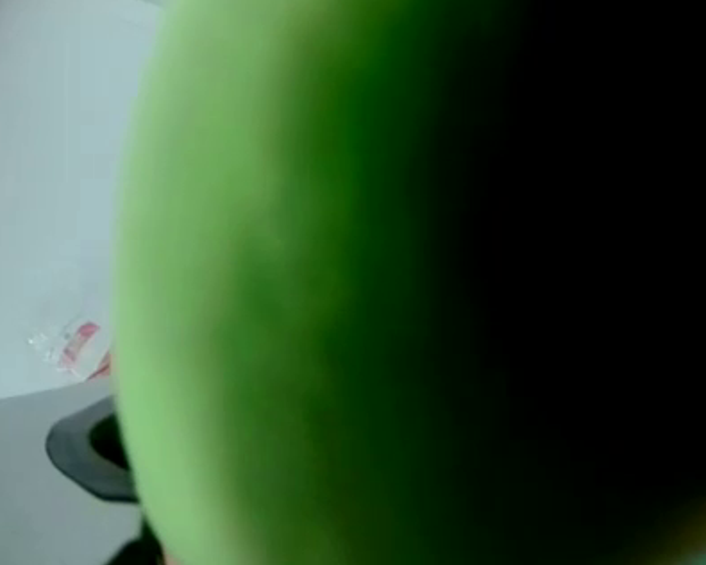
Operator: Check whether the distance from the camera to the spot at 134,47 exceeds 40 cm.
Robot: Yep
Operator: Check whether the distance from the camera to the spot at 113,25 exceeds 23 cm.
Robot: Yep
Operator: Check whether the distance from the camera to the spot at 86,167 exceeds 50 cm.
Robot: Yep
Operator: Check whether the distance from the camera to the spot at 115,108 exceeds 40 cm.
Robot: Yep
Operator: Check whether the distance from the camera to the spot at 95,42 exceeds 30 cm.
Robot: Yep
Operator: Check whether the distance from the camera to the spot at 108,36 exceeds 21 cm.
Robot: Yep
